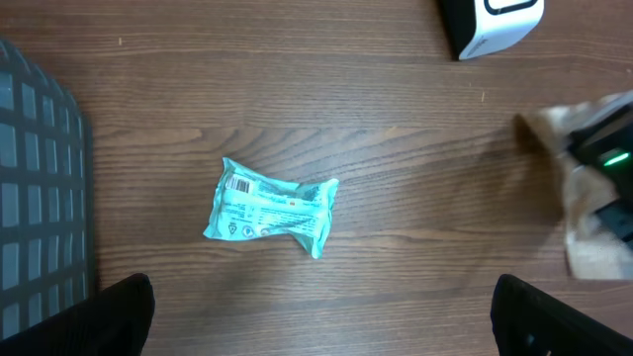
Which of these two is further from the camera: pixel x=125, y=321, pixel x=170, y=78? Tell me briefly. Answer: Pixel x=170, y=78 is the farther one.
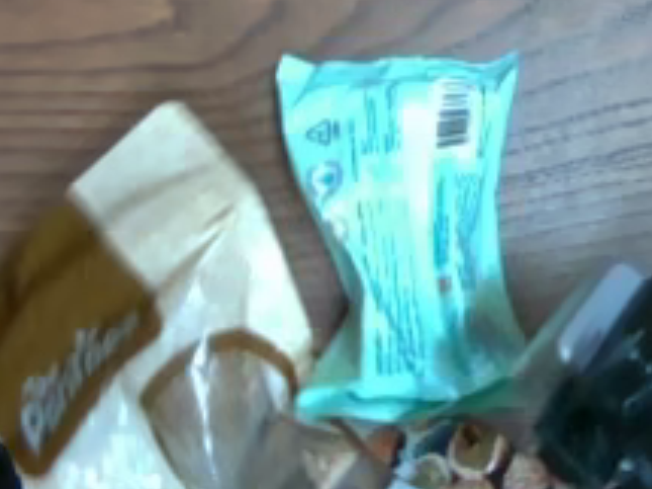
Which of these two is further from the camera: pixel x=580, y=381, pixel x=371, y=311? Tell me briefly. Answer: Pixel x=371, y=311 is the farther one.
